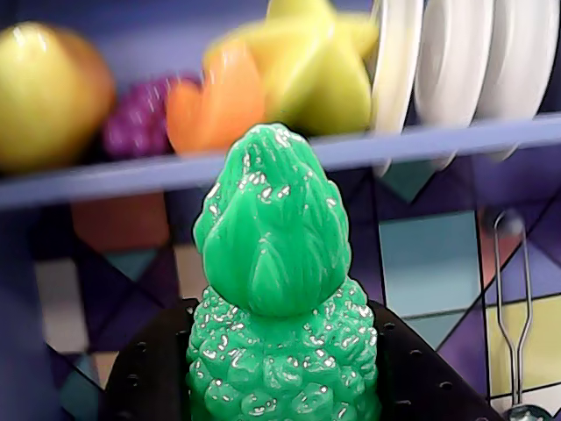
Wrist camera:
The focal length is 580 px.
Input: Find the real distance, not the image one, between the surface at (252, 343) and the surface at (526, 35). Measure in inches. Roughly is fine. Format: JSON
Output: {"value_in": 7}
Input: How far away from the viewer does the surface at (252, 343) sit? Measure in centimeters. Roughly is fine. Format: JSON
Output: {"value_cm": 11}
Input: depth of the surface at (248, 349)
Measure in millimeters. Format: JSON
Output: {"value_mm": 107}
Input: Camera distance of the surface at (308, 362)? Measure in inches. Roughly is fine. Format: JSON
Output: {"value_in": 4}
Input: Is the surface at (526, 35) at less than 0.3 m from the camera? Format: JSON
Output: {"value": true}
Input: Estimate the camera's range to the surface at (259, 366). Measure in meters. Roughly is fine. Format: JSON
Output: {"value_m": 0.10}
